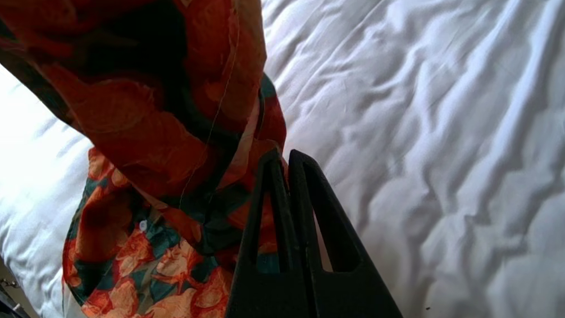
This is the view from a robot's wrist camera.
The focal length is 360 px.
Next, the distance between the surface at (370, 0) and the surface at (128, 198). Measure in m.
0.397 metres.
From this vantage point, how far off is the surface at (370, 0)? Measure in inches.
18.9 inches.
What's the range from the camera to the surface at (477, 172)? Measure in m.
0.360 metres.
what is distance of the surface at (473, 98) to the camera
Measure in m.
0.390 metres.
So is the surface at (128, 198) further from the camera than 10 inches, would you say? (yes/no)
Yes.
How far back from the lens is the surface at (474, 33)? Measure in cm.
41.8 centimetres.
